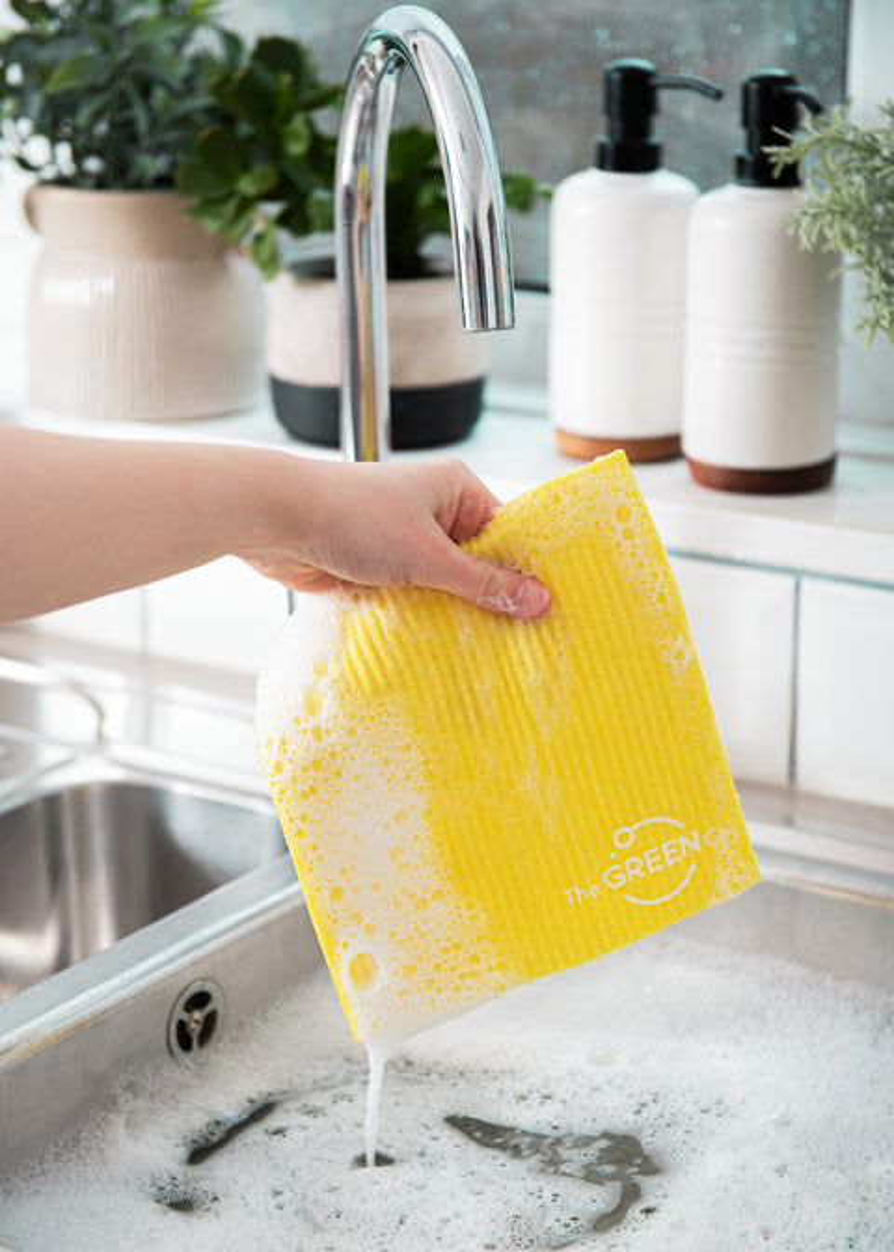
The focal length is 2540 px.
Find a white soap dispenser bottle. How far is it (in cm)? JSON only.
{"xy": [758, 319], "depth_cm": 121.5}
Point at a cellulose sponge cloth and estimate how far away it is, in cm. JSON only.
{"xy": [498, 766], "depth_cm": 100.0}
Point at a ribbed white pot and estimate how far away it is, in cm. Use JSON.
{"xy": [138, 310], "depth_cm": 140.7}
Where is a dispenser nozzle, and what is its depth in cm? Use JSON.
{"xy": [637, 114], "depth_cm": 123.9}
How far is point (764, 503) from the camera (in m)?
1.237
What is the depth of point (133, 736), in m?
1.346
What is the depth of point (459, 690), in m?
0.998
